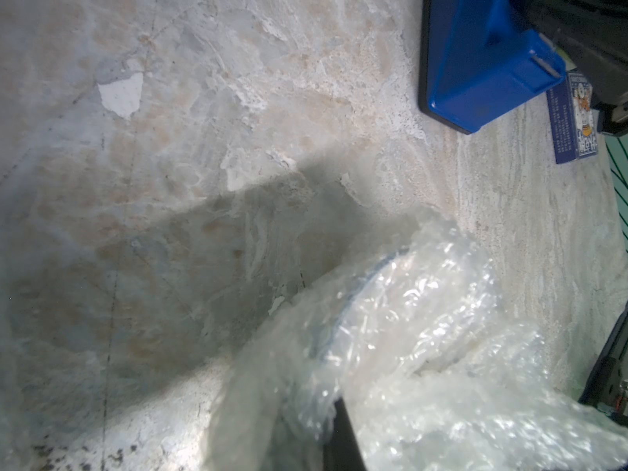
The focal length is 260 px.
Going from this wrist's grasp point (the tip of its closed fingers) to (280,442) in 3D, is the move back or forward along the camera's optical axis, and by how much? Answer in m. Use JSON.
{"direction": "back", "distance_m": 0.028}

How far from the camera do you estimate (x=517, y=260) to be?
10.56 inches

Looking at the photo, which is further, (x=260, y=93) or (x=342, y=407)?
(x=260, y=93)

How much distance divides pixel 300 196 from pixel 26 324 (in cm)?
12.5

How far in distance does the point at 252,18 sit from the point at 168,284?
0.449 feet

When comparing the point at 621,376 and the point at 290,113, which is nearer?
the point at 290,113

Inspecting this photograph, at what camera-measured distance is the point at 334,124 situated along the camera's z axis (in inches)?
6.52

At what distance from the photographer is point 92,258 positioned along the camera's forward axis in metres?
0.106

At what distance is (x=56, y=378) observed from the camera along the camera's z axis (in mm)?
99

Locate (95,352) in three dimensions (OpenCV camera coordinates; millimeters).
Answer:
(-89, 45, 105)

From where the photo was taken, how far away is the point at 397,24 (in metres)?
0.196

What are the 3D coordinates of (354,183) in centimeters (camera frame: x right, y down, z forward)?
(2.6, -3.1, 17.1)

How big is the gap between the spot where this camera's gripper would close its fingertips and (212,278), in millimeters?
66

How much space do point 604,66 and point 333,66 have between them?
6.27 inches

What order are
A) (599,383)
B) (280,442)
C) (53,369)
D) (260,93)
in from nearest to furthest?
(280,442)
(53,369)
(260,93)
(599,383)

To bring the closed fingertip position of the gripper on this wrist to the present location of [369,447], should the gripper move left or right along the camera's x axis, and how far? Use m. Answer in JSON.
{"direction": "right", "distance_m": 0.024}

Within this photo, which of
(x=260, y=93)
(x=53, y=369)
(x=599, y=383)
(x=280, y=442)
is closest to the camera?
(x=280, y=442)

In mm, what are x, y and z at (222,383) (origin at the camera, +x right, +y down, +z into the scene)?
(-45, 68, 127)

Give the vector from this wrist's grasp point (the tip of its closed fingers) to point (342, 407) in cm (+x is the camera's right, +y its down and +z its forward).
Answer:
(1.0, -0.3, -1.5)

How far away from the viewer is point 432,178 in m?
0.208

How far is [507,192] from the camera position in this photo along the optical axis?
263 mm

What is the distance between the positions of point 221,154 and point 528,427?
193mm

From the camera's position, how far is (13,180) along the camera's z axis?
0.096 m

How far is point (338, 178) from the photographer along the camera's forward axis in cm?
16.5

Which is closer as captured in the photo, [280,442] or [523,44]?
[280,442]

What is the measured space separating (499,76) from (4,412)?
28.6 cm

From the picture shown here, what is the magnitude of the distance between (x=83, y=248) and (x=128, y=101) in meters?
0.062
